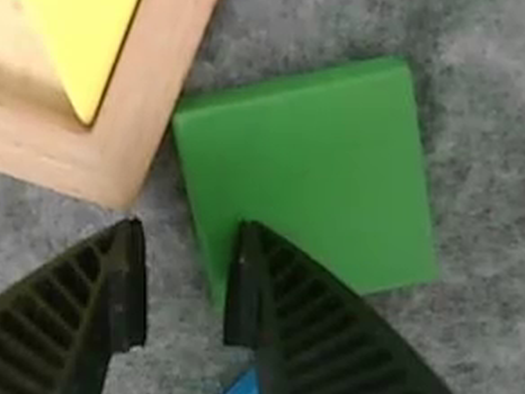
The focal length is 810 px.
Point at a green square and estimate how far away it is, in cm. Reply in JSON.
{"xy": [313, 166], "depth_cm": 12.2}
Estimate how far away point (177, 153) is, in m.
0.123
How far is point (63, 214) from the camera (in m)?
0.130
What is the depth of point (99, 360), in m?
0.107
